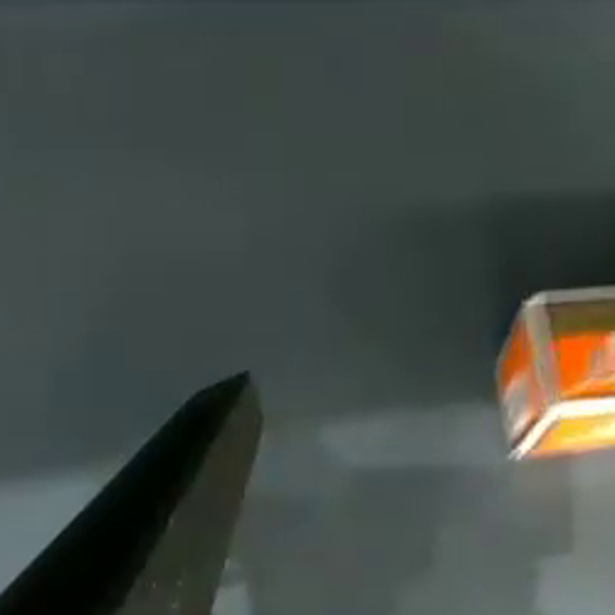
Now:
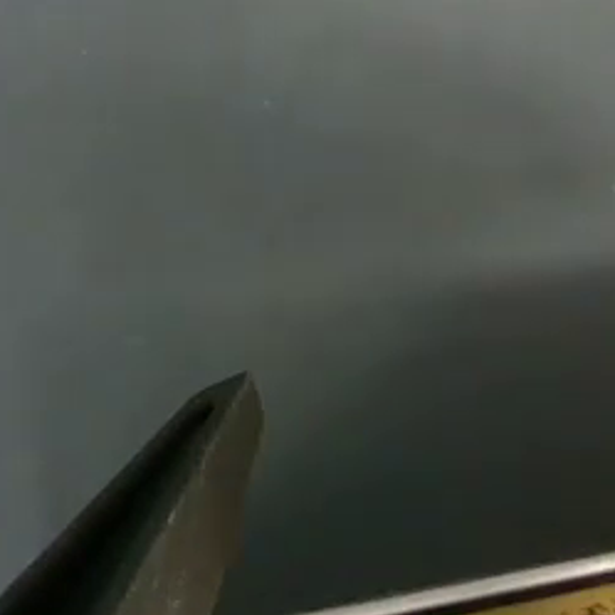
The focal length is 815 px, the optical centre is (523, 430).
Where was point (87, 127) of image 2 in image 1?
[476, 102]
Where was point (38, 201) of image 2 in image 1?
[454, 138]
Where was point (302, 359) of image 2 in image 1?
[597, 227]
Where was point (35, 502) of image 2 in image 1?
[467, 287]
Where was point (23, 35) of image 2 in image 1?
[439, 54]
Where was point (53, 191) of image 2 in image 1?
[461, 133]
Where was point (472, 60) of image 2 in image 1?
out of view
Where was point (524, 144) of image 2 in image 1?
out of view
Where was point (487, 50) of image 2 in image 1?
out of view
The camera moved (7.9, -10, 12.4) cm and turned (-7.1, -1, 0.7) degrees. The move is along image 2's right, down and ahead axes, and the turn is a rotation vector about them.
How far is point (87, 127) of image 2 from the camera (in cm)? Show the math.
Same point in image 1: (476, 102)
Lens distortion: small
Corrected for the turn = (476, 102) rotated by (7.1, 1, -0.7) degrees = (483, -21)
Parallax in x = 483 - 87 = 396 px
Pixels from centre = 483 - 523 = -40 px
Depth = (focal length * move right - pixels from centre * move ahead) / parallax = (815 * 7.9 - (-40) * 12.4) / 396 = (6438.5 - (-496)) / 396 = 6934.5 / 396 = 17.5 cm
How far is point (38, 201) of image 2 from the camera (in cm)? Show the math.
Same point in image 1: (454, 138)
Lens distortion: too large to triangulate
Estimated depth: about 17.0 cm
